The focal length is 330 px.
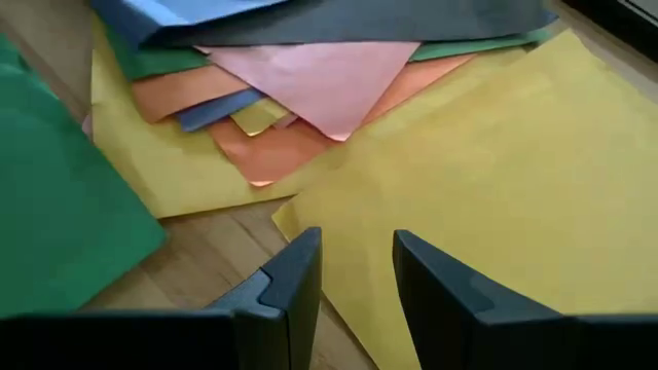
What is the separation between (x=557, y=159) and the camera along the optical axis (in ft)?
0.721

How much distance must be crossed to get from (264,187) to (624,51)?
34.4cm

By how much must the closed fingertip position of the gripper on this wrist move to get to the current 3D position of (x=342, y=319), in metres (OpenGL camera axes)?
(-0.005, -0.042, -0.042)

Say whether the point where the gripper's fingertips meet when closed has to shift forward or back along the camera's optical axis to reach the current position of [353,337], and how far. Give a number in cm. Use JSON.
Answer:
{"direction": "forward", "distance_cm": 4.0}

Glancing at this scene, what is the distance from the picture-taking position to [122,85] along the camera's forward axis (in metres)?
0.177

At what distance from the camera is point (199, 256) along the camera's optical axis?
151mm

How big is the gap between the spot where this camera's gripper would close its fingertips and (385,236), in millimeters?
66

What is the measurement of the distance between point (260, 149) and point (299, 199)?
0.034 m

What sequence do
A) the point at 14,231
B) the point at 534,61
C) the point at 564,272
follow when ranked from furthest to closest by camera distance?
the point at 534,61 > the point at 564,272 > the point at 14,231

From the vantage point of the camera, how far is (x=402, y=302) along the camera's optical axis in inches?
3.77

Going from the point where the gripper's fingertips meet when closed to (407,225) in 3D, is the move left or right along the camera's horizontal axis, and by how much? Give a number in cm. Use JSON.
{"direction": "right", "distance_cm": 3.1}

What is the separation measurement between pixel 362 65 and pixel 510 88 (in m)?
0.109

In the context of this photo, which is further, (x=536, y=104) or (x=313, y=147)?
(x=536, y=104)

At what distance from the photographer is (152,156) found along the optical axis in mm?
165

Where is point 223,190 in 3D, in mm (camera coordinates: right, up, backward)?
(-52, -2, -164)

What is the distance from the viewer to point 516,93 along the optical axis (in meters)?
0.230

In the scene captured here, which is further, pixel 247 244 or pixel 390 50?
pixel 390 50

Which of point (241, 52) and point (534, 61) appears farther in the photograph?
point (534, 61)

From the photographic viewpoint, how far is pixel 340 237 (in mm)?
167

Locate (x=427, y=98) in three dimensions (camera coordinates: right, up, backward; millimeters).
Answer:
(62, 56, -211)

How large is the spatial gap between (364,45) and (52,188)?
182mm

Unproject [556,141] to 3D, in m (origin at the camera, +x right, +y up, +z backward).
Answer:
(0.154, 0.031, -0.225)

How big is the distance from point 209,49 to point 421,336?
0.584 ft

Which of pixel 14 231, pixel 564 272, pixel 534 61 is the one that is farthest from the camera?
pixel 534 61

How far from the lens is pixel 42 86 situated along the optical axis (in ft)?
0.550

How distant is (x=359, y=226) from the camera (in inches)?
6.77

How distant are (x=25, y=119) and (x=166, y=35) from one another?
0.079m
